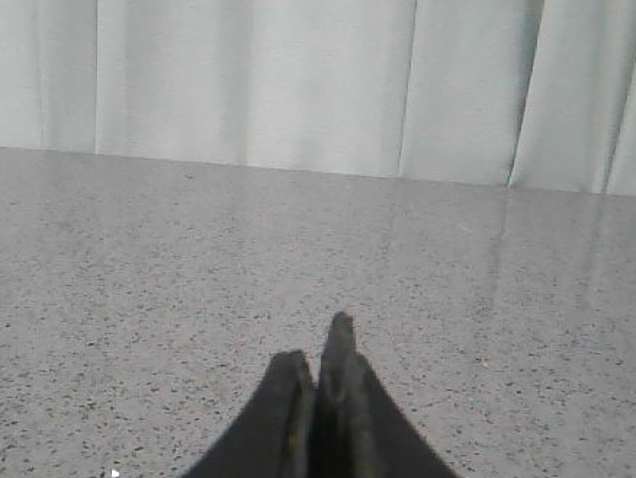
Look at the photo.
lens-to-spot at pixel (617, 60) distance (centimetres) = 70.4
camera range to the spot at pixel (83, 333) (centimetres) = 36.6
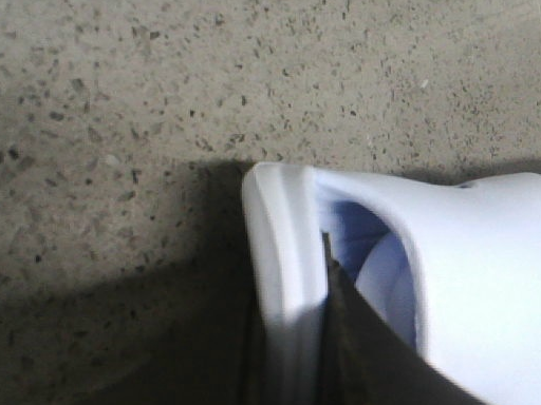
lens-to-spot at pixel (527, 190) distance (centimetres) = 18.4
camera range to the spot at pixel (378, 233) (centimetres) = 15.9
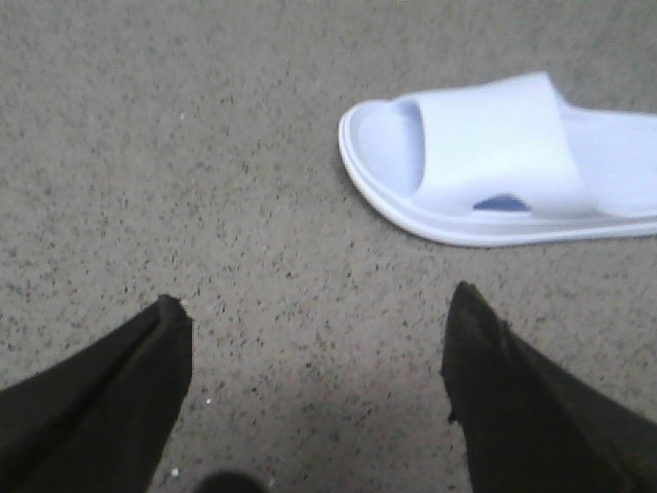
lens-to-spot at pixel (629, 229) distance (centimetres) = 29.0
camera range to the spot at pixel (481, 476) (centimetres) = 9.9
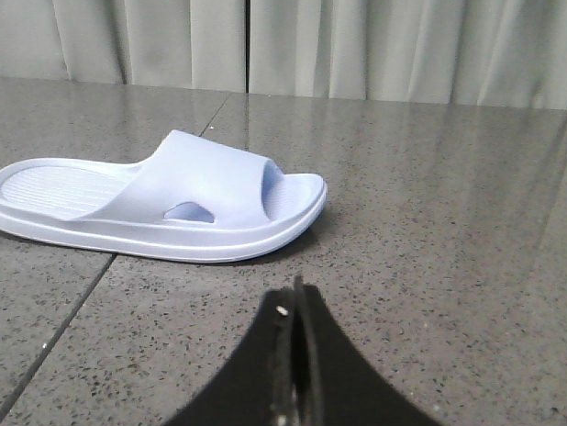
lens-to-spot at pixel (176, 263) distance (centimetres) = 28.8
camera range to the spot at pixel (525, 328) (centimetres) = 24.9
